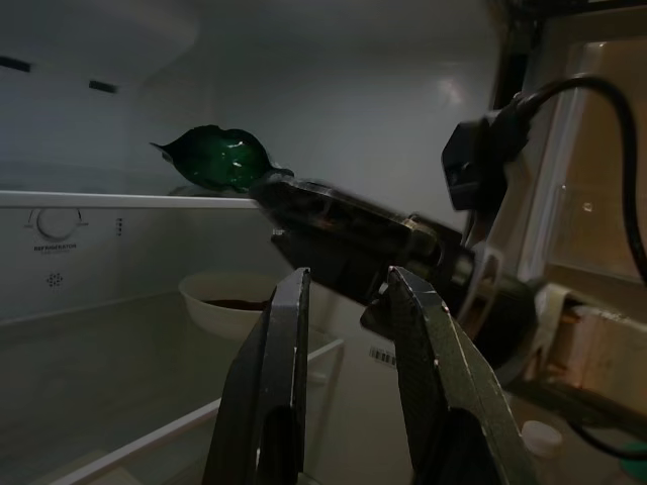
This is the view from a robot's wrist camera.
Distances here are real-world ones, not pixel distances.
Quick check: how far is the spot at (538, 43) from the spot at (503, 55)? The spot at (538, 43) and the spot at (503, 55) sit about 28 mm from each other.
Please report the distance between the lens and the spot at (108, 469). The camera sees the spot at (108, 469) at a depth of 250 mm.
For this image, is the spot at (430, 463) less than 33 mm away from the camera? (Y/N) N
